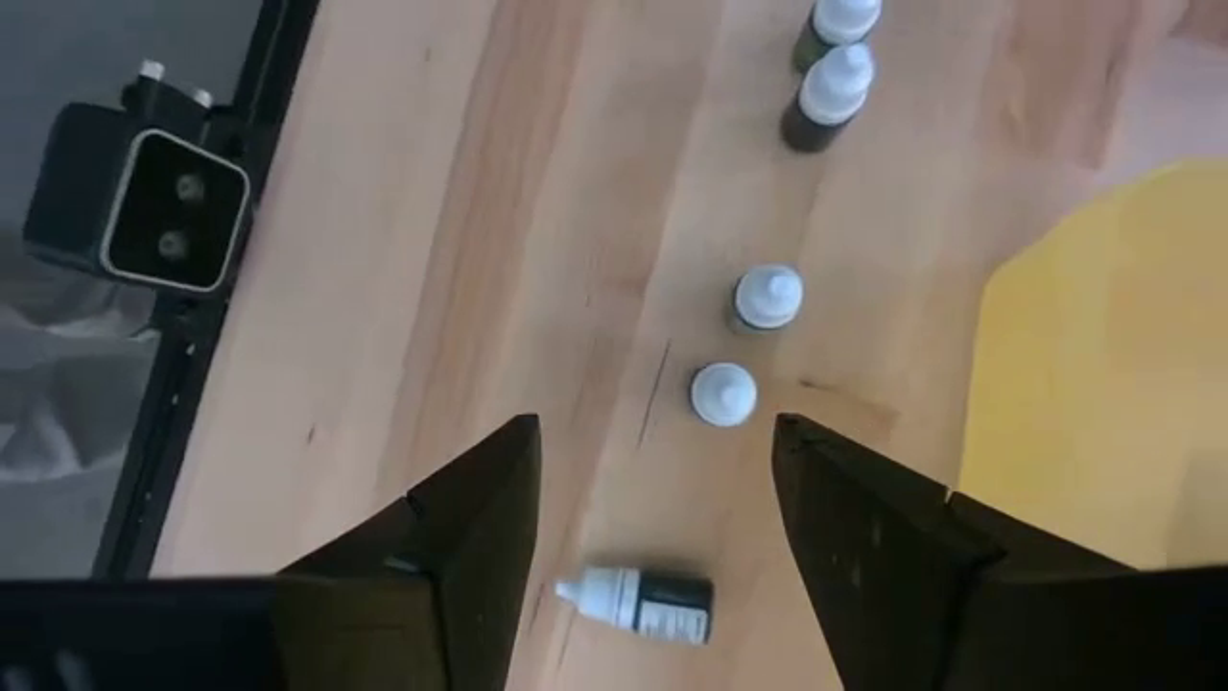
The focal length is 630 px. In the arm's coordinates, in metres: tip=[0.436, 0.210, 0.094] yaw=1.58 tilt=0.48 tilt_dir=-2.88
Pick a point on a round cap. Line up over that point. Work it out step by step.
Round cap: pixel (722, 390)
Going straight down, the gripper lands at: (679, 426)
Offset right in the image ≈ 0.012 m
Offset up in the image ≈ 0.012 m
Image right, in the arm's axes = (cos(yaw), sin(yaw)) = (cos(1.58), sin(1.58)) = (-0.009, 1.000)
Image up, in the arm's axes = (-sin(yaw), cos(yaw)) = (-1.000, -0.009)
Move = offset right · image right + offset up · image up = 0.012 · (-0.009, 1.000) + 0.012 · (-1.000, -0.009) = (-0.012, 0.012) m
New position = tip + move = (0.436, 0.210) + (-0.012, 0.012) = (0.424, 0.222) m
Length of the move = √((-0.012)² + 0.012²) = 0.017 m
Lined up before the move (within 0.02 m)? 0.017 < 0.02, so yes
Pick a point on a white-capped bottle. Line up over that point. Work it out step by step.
White-capped bottle: pixel (649, 603)
Going straight down, the gripper lands at: (679, 426)
Offset right in the image ≈ -0.008 m
Offset up in the image ≈ -0.052 m
Image right, in the arm's axes = (cos(yaw), sin(yaw)) = (cos(1.58), sin(1.58)) = (-0.009, 1.000)
Image up, in the arm's axes = (-sin(yaw), cos(yaw)) = (-1.000, -0.009)
Move = offset right · image right + offset up · image up = -0.008 · (-0.009, 1.000) + (-0.052) · (-1.000, -0.009) = (0.052, -0.008) m
New position = tip + move = (0.436, 0.210) + (0.052, -0.008) = (0.488, 0.202) m
Length of the move = √(0.052² + (-0.008)²) = 0.053 m
Lined up before the move (within 0.02 m)? 0.053 ≥ 0.02, so no
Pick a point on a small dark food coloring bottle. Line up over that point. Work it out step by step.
Small dark food coloring bottle: pixel (829, 102)
Going straight down, the gripper lands at: (679, 426)
Offset right in the image ≈ 0.044 m
Offset up in the image ≈ 0.094 m
Image right, in the arm's axes = (cos(yaw), sin(yaw)) = (cos(1.58), sin(1.58)) = (-0.009, 1.000)
Image up, in the arm's axes = (-sin(yaw), cos(yaw)) = (-1.000, -0.009)
Move = offset right · image right + offset up · image up = 0.044 · (-0.009, 1.000) + 0.094 · (-1.000, -0.009) = (-0.094, 0.043) m
New position = tip + move = (0.436, 0.210) + (-0.094, 0.043) = (0.342, 0.253) m
Length of the move = √((-0.094)² + 0.043²) = 0.103 m
Lined up before the move (within 0.02 m)? 0.103 ≥ 0.02, so no
